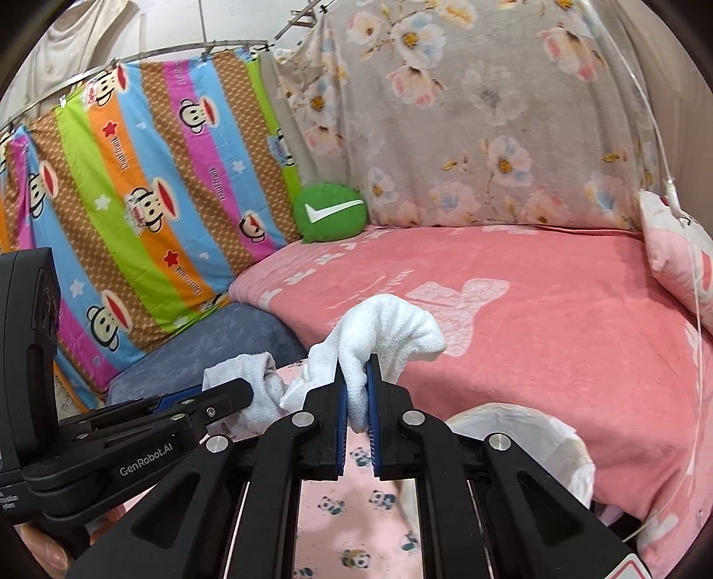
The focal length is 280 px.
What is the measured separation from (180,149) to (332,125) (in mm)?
650

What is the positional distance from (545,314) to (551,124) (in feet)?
1.892

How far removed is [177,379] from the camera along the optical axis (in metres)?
0.668

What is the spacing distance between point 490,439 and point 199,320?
118.4cm

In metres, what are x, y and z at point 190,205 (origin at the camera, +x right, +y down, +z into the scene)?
(-0.641, -0.360, 0.875)

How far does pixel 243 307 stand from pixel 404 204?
78.1 centimetres

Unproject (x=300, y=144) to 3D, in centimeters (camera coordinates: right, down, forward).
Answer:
(-27.5, -74.1, 115.0)

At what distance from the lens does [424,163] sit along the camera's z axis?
915mm

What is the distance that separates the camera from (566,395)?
28.7cm

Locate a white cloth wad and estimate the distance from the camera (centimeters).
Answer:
[387, 332], 12.4 centimeters

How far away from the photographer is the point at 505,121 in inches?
24.41

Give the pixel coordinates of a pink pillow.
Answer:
(673,258)

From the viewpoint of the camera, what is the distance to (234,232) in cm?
104.9

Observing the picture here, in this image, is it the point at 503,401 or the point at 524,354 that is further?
the point at 524,354

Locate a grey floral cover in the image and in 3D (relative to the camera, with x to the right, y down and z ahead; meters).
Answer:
(468, 112), at (0.350, -0.599, 0.680)

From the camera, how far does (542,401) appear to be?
11.88 inches

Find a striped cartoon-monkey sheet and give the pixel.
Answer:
[133, 178]

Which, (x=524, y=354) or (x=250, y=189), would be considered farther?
(x=250, y=189)

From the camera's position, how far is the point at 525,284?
0.535 meters

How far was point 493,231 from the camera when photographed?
851 mm

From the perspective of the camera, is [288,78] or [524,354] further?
[288,78]

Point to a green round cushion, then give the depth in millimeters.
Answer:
(332,214), 1232 millimeters

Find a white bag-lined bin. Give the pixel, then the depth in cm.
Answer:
[534,428], 30.7 cm
